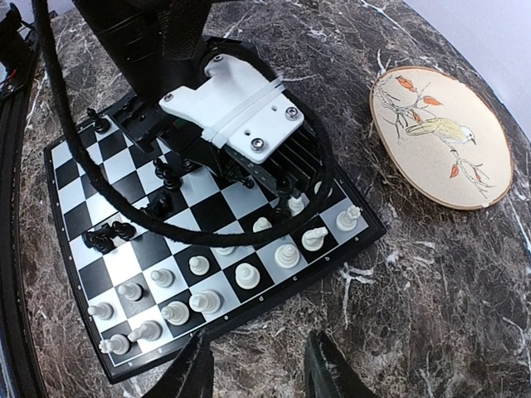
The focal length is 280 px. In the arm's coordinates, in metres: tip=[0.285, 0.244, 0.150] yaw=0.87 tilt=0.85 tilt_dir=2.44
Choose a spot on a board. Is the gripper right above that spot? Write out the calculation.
Board: pixel (209, 203)
Where the gripper would land: (259, 327)
Error right in the picture ~ -0.044 m
Error up in the picture ~ 0.106 m
Picture right, in the arm's axes = (cos(yaw), sin(yaw)) = (cos(0.87), sin(0.87)) = (0.645, 0.764)
Picture up, in the arm's axes = (-sin(yaw), cos(yaw)) = (-0.764, 0.645)
Move = error right * picture right + error up * picture up = -0.044 * (0.645, 0.764) + 0.106 * (-0.764, 0.645) = (-0.109, 0.035) m
New position = tip + move = (0.285, 0.244) + (-0.109, 0.035) = (0.176, 0.279) m
Distance to move = sqrt((-0.109)**2 + 0.035**2) = 0.114 m
Lined up (within 0.02 m)? 0.114 >= 0.02, so no
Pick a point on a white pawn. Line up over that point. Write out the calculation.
White pawn: pixel (314, 236)
Where the gripper would land: (259, 327)
Error right in the picture ~ 0.043 m
Error up in the picture ~ 0.072 m
Picture right, in the arm's axes = (cos(yaw), sin(yaw)) = (cos(0.87), sin(0.87)) = (0.645, 0.764)
Picture up, in the arm's axes = (-sin(yaw), cos(yaw)) = (-0.764, 0.645)
Move = error right * picture right + error up * picture up = 0.043 * (0.645, 0.764) + 0.072 * (-0.764, 0.645) = (-0.027, 0.079) m
New position = tip + move = (0.285, 0.244) + (-0.027, 0.079) = (0.258, 0.323) m
Distance to move = sqrt((-0.027)**2 + 0.079**2) = 0.083 m
Lined up before moving (within 0.02 m)? 0.083 >= 0.02, so no
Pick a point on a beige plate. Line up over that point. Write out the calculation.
Beige plate: pixel (430, 118)
Where the gripper would land: (259, 327)
Error right in the picture ~ 0.205 m
Error up in the picture ~ 0.214 m
Picture right, in the arm's axes = (cos(yaw), sin(yaw)) = (cos(0.87), sin(0.87)) = (0.645, 0.764)
Picture up, in the arm's axes = (-sin(yaw), cos(yaw)) = (-0.764, 0.645)
Move = error right * picture right + error up * picture up = 0.205 * (0.645, 0.764) + 0.214 * (-0.764, 0.645) = (-0.031, 0.295) m
New position = tip + move = (0.285, 0.244) + (-0.031, 0.295) = (0.254, 0.539) m
Distance to move = sqrt((-0.031)**2 + 0.295**2) = 0.297 m
Lined up before moving (within 0.02 m)? 0.297 >= 0.02, so no
